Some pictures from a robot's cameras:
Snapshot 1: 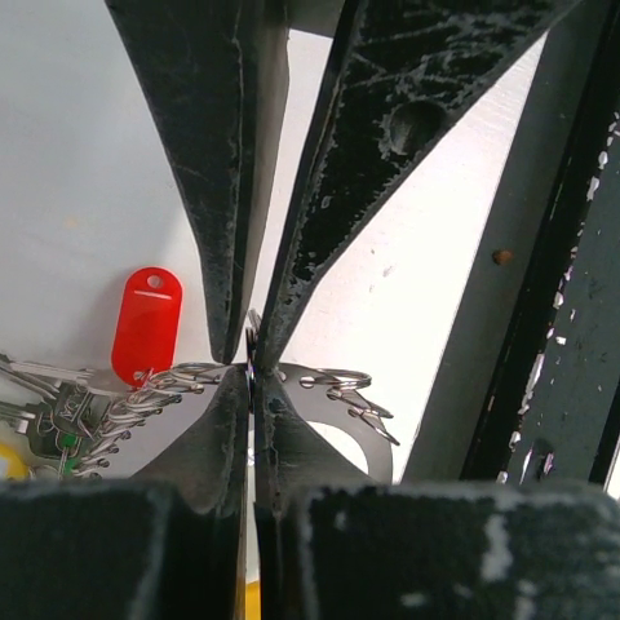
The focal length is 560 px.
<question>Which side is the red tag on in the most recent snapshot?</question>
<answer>Left.</answer>
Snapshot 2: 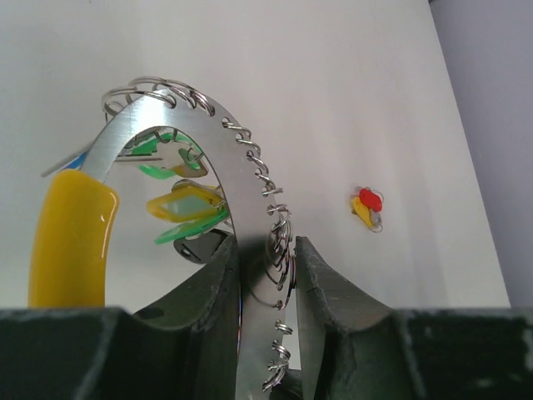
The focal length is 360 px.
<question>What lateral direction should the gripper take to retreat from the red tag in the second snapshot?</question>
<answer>Left.</answer>
